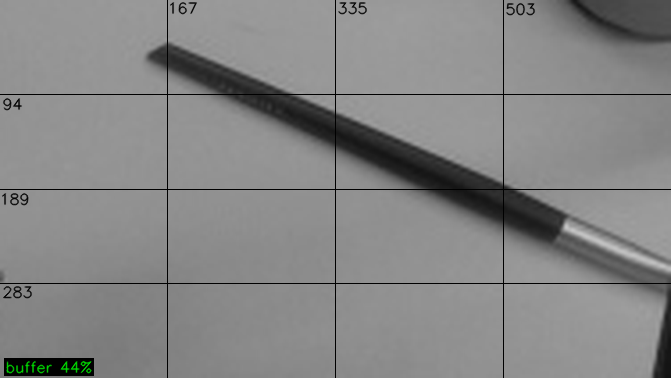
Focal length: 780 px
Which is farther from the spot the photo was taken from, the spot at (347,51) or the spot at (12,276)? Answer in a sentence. The more distant is the spot at (347,51).
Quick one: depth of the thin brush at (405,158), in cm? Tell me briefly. Maybe 19.2 cm.
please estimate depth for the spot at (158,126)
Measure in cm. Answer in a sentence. Its depth is about 18.7 cm.
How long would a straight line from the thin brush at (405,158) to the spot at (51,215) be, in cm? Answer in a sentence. It comes to 8.4 cm.
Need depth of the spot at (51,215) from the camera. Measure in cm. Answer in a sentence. It's 16.8 cm away.
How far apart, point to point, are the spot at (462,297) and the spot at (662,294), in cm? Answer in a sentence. That's roughly 5.0 cm.
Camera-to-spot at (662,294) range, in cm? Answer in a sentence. I'd estimate 19.2 cm.
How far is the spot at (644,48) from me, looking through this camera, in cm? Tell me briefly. Maybe 23.5 cm.
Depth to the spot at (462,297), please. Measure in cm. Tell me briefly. Roughly 18.0 cm from the viewpoint.
